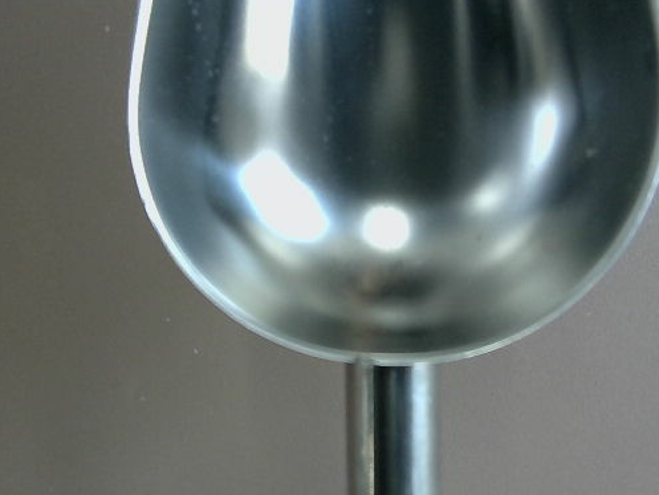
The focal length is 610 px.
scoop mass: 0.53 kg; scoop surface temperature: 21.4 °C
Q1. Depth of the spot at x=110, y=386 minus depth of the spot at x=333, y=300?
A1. 0.103 m

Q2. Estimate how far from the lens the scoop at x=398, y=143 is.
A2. 0.143 m

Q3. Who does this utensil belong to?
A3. Can't tell from the photo.

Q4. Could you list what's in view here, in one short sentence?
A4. A shiny metal scoop with a metal handle is in view against a plain greyish-brown surface.

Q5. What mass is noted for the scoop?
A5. The scoop's mass is noted as 0.53 kg.

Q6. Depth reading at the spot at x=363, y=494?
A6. 0.109 m

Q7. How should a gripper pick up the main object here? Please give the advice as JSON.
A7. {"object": "metal scoop", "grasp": "close around the narrow handle", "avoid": "squeezing the thin rim of the bowl", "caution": "smooth metal may slip, so grip firmly"}

